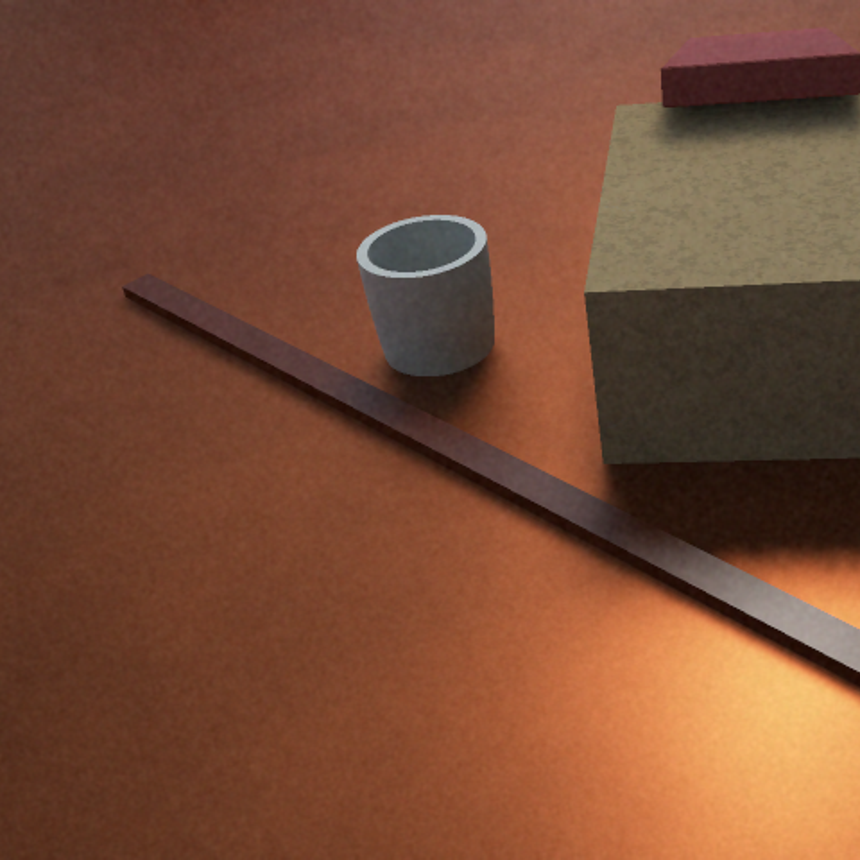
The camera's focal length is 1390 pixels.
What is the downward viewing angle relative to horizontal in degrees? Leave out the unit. 34
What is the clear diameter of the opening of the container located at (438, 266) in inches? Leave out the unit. 1.2
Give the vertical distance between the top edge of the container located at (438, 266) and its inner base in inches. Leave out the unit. 1.1
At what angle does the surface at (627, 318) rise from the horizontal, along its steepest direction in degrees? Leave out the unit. 90
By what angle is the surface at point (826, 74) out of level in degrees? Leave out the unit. 72
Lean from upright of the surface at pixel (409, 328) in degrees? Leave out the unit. 4
